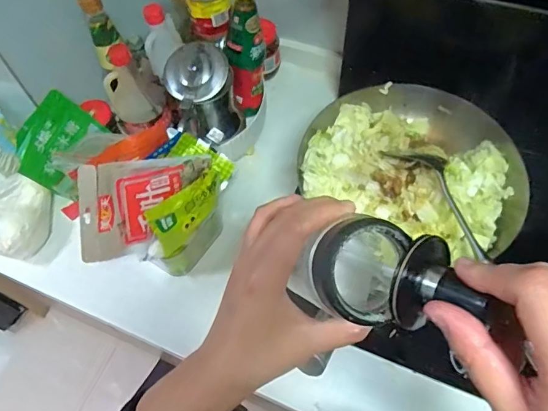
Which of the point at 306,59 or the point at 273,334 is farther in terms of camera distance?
the point at 306,59

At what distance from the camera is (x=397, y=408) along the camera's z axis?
0.631 m

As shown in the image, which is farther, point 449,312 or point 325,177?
point 325,177

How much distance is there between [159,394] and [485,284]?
0.717 feet

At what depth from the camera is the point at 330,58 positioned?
93.9cm

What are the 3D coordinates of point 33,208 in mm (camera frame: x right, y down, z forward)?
(-416, 5, 751)

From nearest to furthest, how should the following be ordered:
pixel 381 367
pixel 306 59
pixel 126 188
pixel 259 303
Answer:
pixel 259 303
pixel 126 188
pixel 381 367
pixel 306 59

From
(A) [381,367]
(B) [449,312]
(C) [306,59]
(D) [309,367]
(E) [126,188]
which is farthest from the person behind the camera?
(C) [306,59]

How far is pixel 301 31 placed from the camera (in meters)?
0.892

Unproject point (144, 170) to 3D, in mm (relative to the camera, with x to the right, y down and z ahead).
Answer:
(-180, -49, 605)

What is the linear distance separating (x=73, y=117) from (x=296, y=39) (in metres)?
0.464

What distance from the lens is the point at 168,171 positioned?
627mm

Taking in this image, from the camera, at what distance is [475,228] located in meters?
0.625

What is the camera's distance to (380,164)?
663mm

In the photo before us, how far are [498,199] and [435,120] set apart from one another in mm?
159

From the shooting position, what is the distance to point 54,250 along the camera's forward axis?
30.38 inches

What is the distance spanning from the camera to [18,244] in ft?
2.337

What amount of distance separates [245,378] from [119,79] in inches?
21.32

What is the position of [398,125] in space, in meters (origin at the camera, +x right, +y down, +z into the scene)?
(0.199, -0.129, 0.709)

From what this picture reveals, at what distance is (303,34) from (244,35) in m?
0.269

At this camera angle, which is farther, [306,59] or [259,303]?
[306,59]

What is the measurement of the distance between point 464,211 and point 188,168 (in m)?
0.402

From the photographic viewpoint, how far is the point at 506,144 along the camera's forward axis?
2.144 ft
